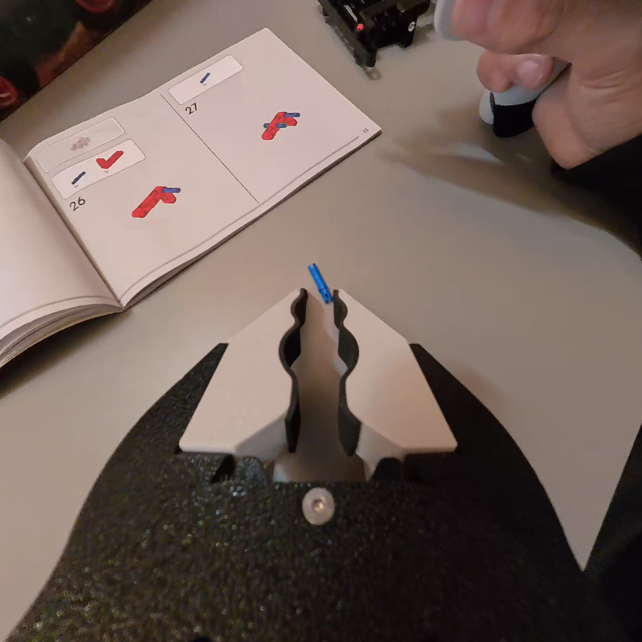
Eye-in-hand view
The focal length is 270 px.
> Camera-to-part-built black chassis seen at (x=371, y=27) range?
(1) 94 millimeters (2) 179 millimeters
(2)
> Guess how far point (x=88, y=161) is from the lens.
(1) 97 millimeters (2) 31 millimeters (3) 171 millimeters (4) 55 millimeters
(3)
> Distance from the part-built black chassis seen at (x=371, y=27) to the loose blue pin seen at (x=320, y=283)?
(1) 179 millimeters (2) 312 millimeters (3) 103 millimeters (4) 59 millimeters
(1)
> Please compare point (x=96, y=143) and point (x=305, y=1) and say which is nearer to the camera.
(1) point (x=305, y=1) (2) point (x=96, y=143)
(2)
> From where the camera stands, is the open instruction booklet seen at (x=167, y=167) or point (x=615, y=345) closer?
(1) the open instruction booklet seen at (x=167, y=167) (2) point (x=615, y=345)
(2)
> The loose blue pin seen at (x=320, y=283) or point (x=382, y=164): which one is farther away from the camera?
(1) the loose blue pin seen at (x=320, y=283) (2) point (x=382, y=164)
(2)
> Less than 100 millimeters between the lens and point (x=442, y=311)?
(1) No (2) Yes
(1)
